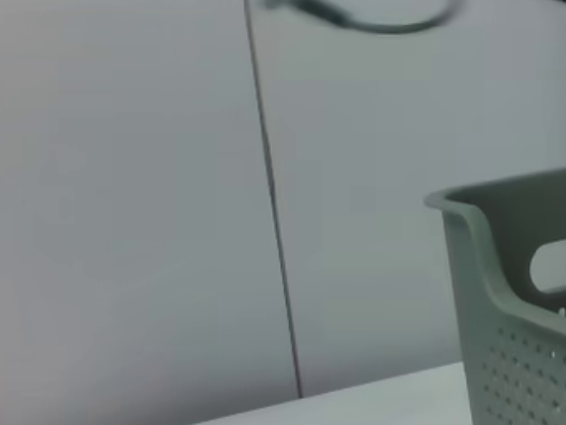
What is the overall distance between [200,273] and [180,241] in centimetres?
3.2

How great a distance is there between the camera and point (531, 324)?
385 millimetres

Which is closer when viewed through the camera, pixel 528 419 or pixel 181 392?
pixel 528 419

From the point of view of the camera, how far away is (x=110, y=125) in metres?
0.813

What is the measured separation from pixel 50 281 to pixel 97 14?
215 mm

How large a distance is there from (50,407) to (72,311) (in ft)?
0.263

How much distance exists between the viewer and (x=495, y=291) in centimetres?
41.1

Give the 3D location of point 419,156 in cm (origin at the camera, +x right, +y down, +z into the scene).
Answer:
(12.0, -4.9, 88.0)

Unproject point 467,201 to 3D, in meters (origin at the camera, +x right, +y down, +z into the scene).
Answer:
(0.092, -0.005, 0.496)

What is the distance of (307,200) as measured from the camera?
860mm

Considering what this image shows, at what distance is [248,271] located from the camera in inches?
33.64

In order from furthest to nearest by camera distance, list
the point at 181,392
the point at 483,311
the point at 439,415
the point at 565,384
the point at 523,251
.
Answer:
the point at 181,392
the point at 439,415
the point at 523,251
the point at 483,311
the point at 565,384

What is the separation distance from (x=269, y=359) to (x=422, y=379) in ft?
0.438

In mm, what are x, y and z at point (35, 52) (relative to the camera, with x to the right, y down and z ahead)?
(-191, -124, 793)

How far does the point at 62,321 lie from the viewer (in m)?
0.822

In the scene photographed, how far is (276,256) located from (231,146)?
0.102 m

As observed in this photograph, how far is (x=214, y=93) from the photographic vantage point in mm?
830

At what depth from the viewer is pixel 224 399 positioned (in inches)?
33.93

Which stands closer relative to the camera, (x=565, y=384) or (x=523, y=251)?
(x=565, y=384)

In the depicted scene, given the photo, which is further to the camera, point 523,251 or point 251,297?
point 251,297

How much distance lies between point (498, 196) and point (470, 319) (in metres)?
0.081

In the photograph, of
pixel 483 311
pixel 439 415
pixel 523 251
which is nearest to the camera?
pixel 483 311

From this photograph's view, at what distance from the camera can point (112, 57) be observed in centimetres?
80.7
